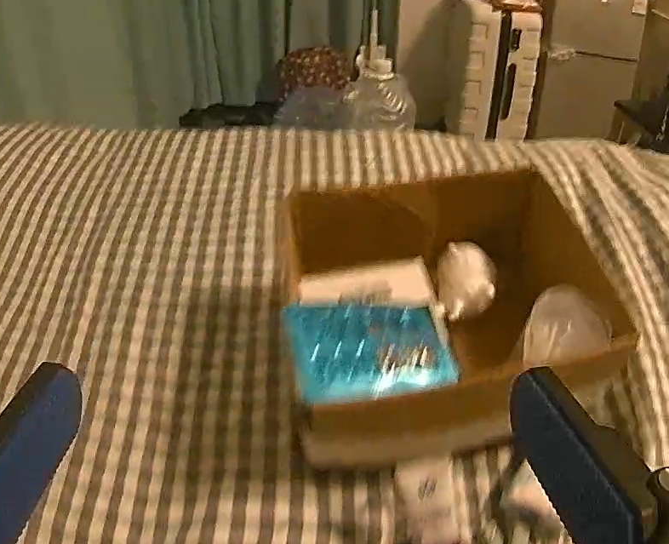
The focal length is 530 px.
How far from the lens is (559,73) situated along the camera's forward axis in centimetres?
175.1

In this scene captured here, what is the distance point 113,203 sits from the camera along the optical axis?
0.556m

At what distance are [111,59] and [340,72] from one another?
1.052 meters

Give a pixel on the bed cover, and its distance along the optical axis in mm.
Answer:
[18, 277], 465 mm

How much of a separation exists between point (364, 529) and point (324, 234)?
0.777 feet

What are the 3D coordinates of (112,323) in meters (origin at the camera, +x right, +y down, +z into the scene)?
(-0.196, 0.049, 0.438)

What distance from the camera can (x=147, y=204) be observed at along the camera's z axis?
1.815 ft

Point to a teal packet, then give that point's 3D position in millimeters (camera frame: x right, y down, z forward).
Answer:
(367, 350), at (19, 45, 301)

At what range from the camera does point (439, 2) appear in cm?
202.5

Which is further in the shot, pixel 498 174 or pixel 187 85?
pixel 187 85

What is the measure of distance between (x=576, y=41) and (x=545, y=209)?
1672mm

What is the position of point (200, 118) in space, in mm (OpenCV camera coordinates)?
(-612, -697, 2279)

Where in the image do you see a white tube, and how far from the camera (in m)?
[435,533], 0.271 m

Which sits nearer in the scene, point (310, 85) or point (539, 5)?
point (539, 5)

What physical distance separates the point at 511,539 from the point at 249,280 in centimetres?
31.4

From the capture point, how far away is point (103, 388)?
390 millimetres

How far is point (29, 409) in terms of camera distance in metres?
0.084

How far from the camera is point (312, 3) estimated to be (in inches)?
86.53

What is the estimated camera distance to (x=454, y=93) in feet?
6.451

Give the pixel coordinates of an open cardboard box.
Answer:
[563,218]

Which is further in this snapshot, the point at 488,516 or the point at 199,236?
the point at 199,236

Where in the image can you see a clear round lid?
(563, 324)
